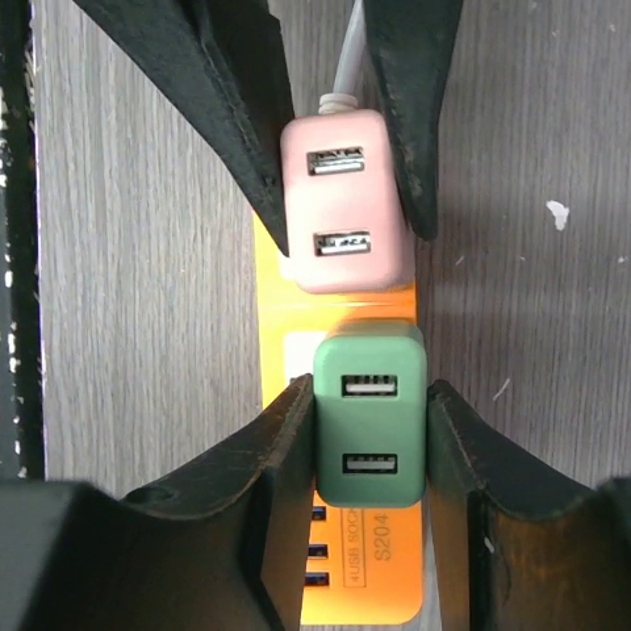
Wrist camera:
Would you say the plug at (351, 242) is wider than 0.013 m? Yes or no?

Yes

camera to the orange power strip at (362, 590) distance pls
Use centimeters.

The distance between the lens and the orange power strip at (362, 590) is 18 cm.

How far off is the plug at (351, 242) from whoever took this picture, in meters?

The depth of the plug at (351, 242) is 0.13 m.

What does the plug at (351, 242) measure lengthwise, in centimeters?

Taking its longest dimension, the plug at (351, 242) measures about 4 cm.

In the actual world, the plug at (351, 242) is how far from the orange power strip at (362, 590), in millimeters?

The distance of the plug at (351, 242) from the orange power strip at (362, 590) is about 114 mm.

